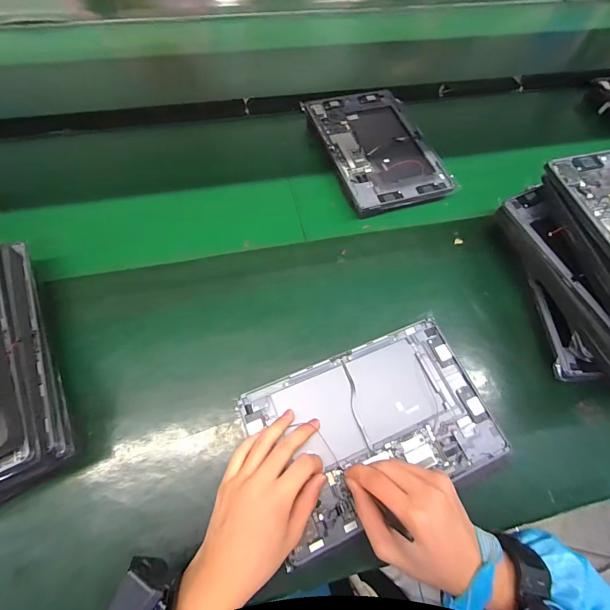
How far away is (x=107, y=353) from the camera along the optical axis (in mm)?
394

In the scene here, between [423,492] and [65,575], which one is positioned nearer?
[423,492]

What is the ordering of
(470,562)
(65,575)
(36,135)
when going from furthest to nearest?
1. (36,135)
2. (65,575)
3. (470,562)

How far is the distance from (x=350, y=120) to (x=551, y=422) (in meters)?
0.54

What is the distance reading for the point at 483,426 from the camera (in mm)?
363

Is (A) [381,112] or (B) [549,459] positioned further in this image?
(A) [381,112]

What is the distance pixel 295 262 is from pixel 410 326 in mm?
176

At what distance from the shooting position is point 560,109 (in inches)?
27.83

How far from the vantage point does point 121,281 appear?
0.41 meters

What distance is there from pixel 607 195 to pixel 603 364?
7.39 inches

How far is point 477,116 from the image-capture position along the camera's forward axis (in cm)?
86.1

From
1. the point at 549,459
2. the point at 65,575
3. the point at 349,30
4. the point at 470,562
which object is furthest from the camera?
the point at 349,30

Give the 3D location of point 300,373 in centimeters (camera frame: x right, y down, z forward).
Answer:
(-0.6, 7.8, 37.4)

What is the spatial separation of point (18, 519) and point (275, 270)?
0.38m

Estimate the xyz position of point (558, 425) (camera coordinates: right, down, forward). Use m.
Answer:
(0.302, 0.144, 0.394)

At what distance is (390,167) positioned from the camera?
525 millimetres

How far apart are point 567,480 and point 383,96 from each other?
2.098 ft

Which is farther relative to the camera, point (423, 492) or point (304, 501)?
point (304, 501)

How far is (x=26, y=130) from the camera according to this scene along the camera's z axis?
2.309 ft

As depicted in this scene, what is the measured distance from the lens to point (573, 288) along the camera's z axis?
1.256ft

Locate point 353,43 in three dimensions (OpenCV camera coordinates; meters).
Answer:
(0.183, -0.991, 1.251)

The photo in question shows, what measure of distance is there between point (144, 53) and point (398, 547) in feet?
4.49

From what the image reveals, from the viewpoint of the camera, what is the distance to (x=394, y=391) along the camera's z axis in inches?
14.94
